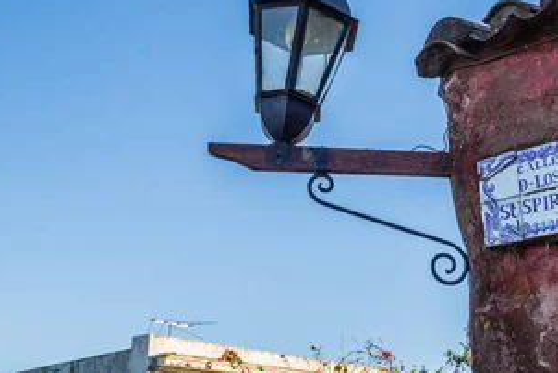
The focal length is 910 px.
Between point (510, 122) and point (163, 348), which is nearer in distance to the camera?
point (510, 122)

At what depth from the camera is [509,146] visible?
12.0ft

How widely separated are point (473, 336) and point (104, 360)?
7.05 metres

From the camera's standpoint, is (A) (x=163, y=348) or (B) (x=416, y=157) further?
(A) (x=163, y=348)

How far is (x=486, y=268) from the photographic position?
11.9ft

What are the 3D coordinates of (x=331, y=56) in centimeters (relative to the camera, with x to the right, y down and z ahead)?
(22, -54, 372)

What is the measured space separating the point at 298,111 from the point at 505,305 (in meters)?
1.13

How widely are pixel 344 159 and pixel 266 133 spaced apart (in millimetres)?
329

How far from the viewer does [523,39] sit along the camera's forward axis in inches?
147

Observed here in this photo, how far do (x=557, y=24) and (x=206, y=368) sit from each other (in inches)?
281

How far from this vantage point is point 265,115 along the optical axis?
144 inches

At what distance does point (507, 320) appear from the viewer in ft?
11.6

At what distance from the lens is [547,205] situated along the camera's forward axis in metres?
3.44

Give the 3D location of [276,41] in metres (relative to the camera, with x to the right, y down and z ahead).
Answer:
(-0.01, -0.59, 3.69)

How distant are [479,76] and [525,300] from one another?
40.0 inches

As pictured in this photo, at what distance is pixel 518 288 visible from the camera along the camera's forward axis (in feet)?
11.5

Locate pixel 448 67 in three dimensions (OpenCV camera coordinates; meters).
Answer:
(0.76, -0.53, 4.01)

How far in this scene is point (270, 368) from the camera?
1059 cm

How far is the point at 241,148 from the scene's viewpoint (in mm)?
3661

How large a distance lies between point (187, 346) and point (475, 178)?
21.9 ft
